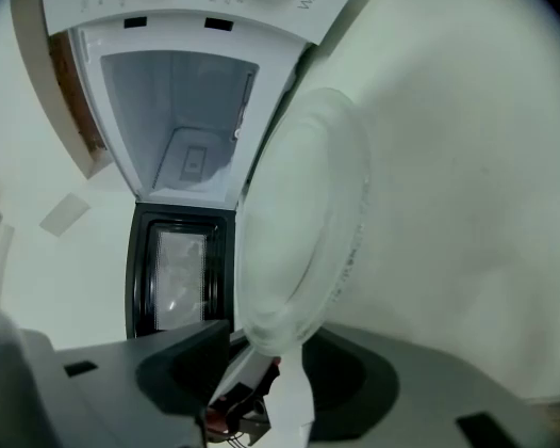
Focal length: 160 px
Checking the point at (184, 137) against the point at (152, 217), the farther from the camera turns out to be the point at (184, 137).
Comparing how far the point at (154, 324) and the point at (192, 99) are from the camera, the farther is the point at (192, 99).
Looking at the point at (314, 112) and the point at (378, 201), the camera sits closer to the point at (378, 201).
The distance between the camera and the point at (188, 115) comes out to 0.381 m.
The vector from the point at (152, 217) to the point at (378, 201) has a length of 0.390 m.
